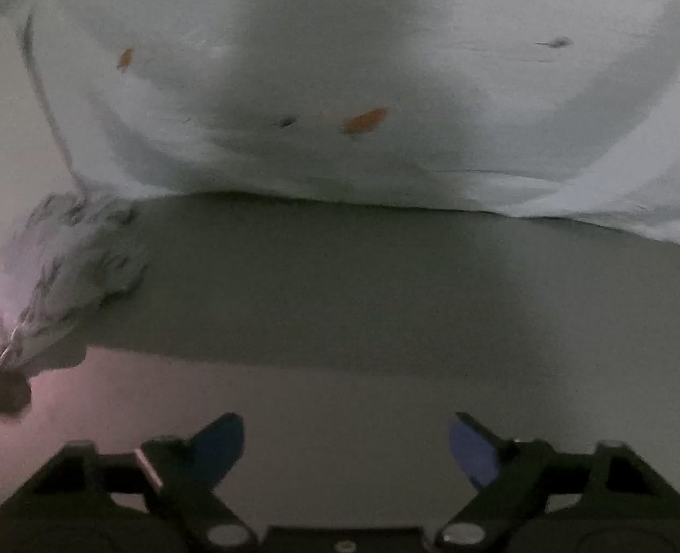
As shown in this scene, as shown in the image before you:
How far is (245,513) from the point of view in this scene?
0.255m

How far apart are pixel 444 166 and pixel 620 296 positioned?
299 mm

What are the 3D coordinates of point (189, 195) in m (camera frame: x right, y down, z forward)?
(-0.300, -0.167, 0.754)

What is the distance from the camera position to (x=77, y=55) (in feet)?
1.954

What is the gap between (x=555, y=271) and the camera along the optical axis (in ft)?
1.528

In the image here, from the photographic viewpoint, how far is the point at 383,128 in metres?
0.532

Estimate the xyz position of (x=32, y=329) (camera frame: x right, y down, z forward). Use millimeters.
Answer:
(-438, 61, 443)

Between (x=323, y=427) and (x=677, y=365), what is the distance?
39.3 cm

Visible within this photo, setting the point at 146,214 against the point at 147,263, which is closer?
the point at 147,263

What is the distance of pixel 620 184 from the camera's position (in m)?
0.492

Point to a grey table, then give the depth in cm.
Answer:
[368, 295], 45.0 cm

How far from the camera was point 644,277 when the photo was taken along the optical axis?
0.446 m

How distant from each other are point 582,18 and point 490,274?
0.378 metres

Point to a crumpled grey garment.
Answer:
(70, 275)

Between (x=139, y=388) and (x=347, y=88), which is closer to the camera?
(x=139, y=388)

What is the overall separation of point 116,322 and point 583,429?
526mm

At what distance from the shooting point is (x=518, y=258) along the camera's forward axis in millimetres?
491

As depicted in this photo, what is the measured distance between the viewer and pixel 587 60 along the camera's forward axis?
1.310 ft

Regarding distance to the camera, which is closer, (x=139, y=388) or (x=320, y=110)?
(x=139, y=388)
